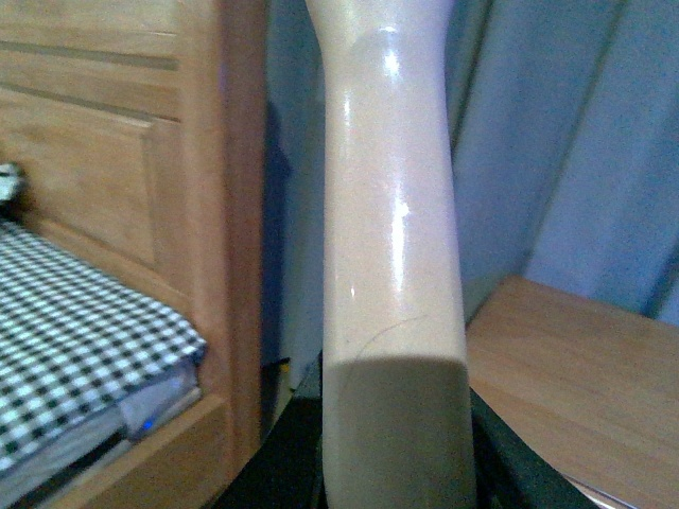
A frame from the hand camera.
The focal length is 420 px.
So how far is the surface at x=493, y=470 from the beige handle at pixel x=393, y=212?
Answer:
4.5 cm.
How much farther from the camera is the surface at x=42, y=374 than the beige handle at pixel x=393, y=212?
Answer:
32.4 cm.
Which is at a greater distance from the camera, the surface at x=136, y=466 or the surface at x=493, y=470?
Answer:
The surface at x=136, y=466.
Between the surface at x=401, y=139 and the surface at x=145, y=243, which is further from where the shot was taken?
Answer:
The surface at x=145, y=243.
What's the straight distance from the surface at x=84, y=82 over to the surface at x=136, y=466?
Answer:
45.8 cm.
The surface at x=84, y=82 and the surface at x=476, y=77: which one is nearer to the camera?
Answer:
The surface at x=84, y=82.
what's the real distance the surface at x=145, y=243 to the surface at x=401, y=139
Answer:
52.5 cm.
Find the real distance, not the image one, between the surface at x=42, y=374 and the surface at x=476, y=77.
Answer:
66.6 cm.
